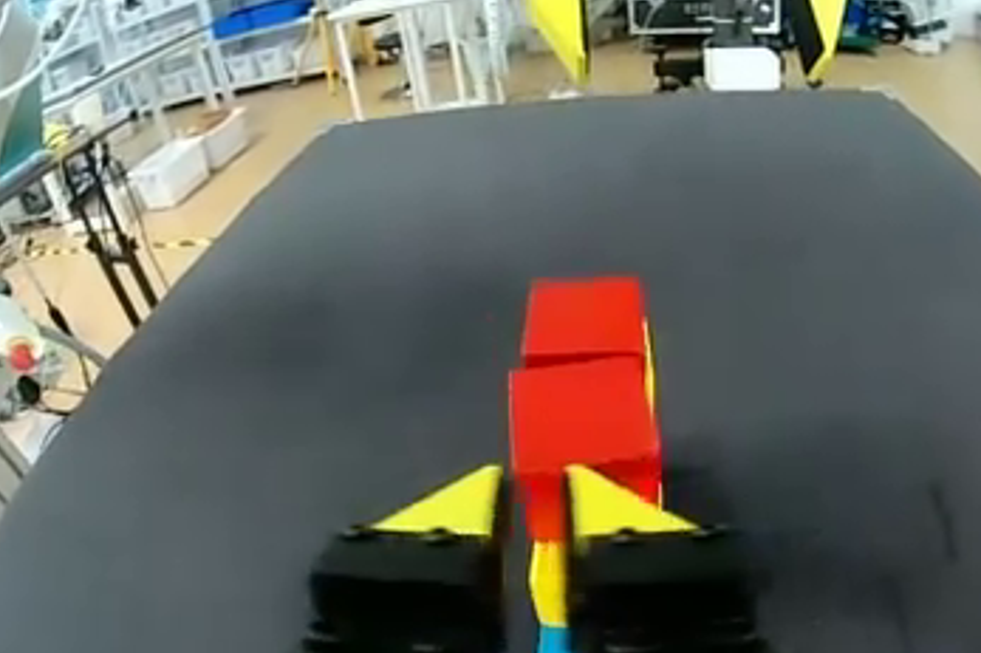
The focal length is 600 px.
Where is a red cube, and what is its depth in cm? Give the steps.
Pixel: (578, 411)
Edges: (514, 458), (657, 439)
Size in pixels = √((657 - 514)² + (458 - 439)²) = 144 px
Real size ≈ 2.9 cm
Depth = focal length × real size / size in pixels = 600 × 2.9 / 144 = 12.1 cm
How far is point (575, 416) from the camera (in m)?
0.12
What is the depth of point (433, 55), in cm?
385.3
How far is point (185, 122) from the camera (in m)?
3.63
